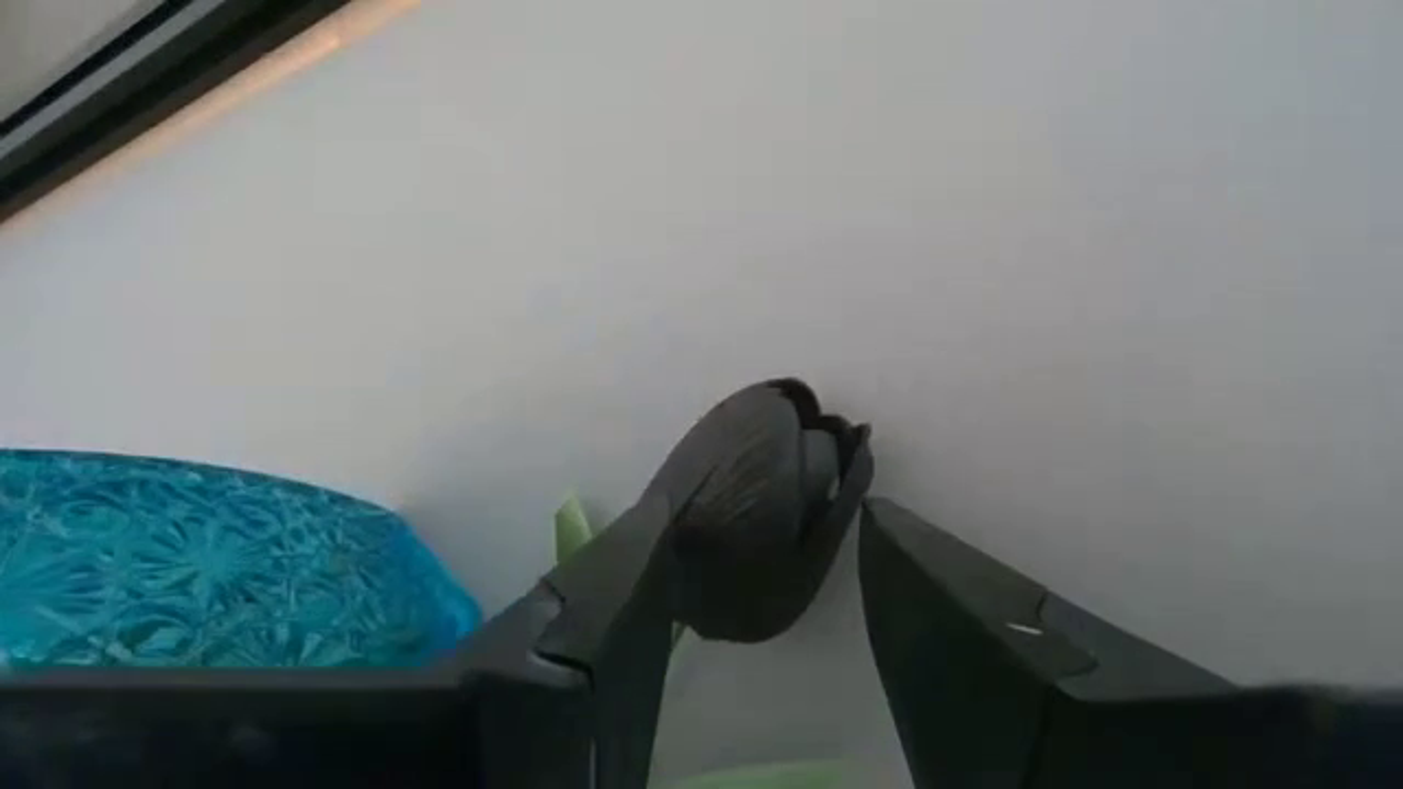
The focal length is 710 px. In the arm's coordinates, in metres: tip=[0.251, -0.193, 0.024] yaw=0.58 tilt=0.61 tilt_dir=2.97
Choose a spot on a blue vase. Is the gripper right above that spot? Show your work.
Blue vase: pixel (183, 562)
Where the gripper would land: (773, 517)
Gap right in the image ≈ -0.091 m
Gap up in the image ≈ -0.009 m
Image right, in the arm's axes = (cos(yaw), sin(yaw)) = (cos(0.58), sin(0.58)) = (0.836, 0.548)
Image up, in the arm's axes = (-sin(yaw), cos(yaw)) = (-0.548, 0.836)
Move = gap right × image right + gap up × image up = -0.091 × (0.836, 0.548) + (-0.009) × (-0.548, 0.836) = (-0.071, -0.057) m
Goal = tip + move = (0.251, -0.193) + (-0.071, -0.057) = (0.180, -0.250) m
Distance to move = √((-0.071)² + (-0.057)²) = 0.091 m
Lined up (within 0.02 m)? 0.091 ≥ 0.02, so no
